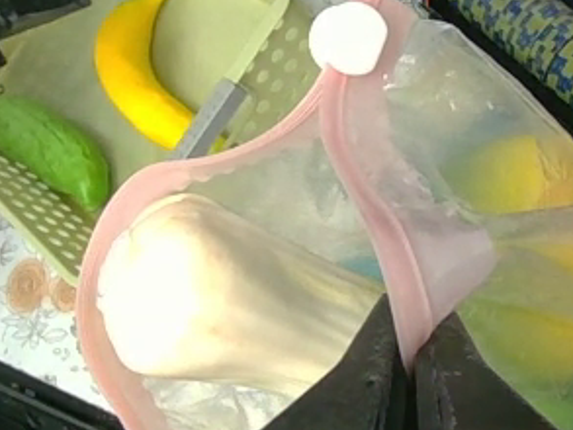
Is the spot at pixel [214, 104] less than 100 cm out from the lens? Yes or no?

Yes.

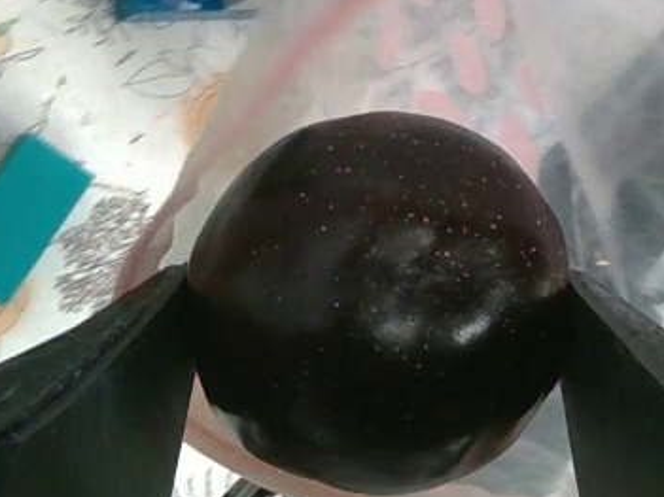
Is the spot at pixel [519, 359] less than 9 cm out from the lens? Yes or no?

No.

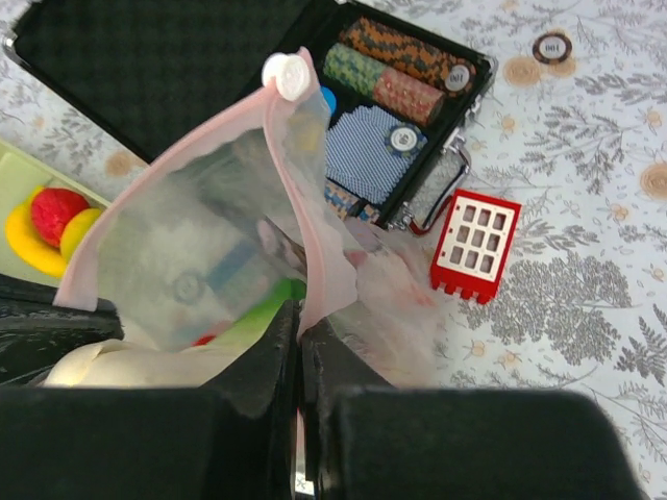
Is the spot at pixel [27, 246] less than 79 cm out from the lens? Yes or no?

Yes.

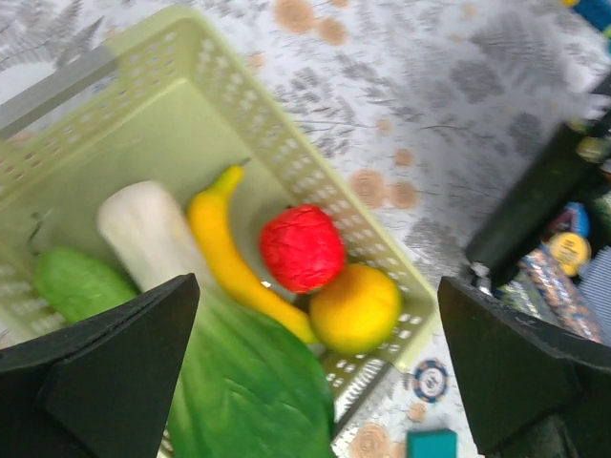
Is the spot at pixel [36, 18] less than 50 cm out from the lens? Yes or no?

Yes.

